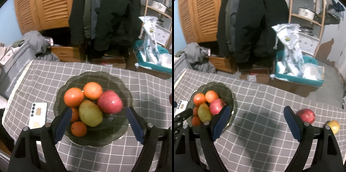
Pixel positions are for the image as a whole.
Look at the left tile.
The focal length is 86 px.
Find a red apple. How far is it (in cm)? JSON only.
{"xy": [110, 102], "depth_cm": 22.8}
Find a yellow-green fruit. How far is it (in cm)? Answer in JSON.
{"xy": [90, 113], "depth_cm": 21.3}
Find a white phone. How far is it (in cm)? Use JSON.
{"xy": [37, 115], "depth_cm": 23.9}
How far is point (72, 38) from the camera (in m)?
0.522
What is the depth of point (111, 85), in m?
0.320
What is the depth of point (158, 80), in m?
0.332
